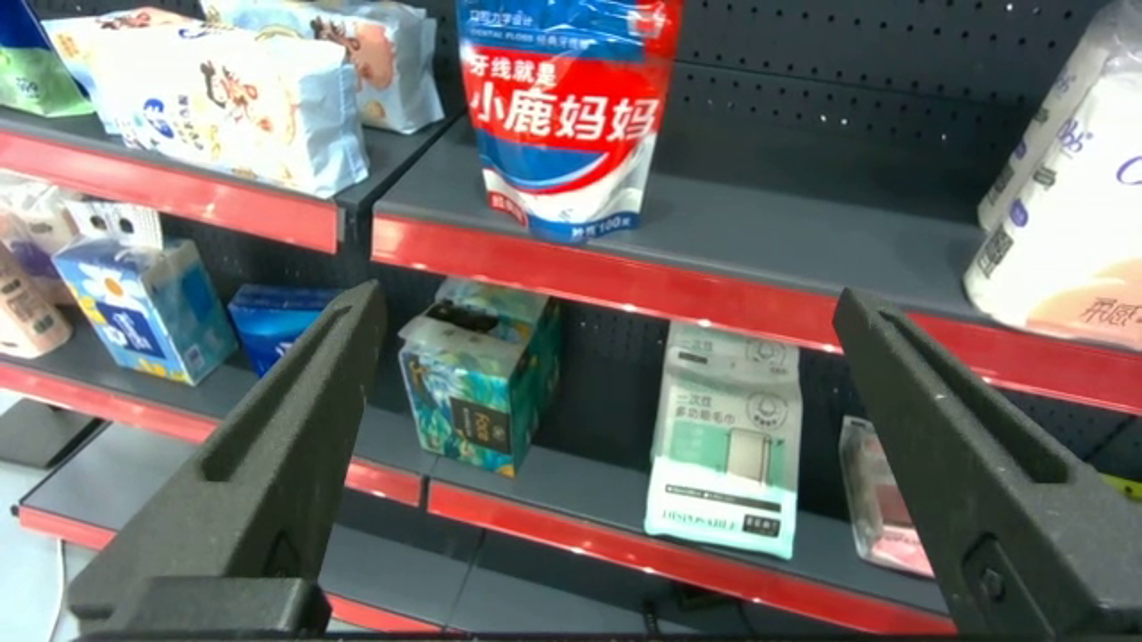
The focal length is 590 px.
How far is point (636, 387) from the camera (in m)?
0.848
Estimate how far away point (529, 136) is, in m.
0.405
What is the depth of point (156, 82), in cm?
44.5
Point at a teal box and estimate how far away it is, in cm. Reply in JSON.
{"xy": [140, 288], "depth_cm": 70.2}
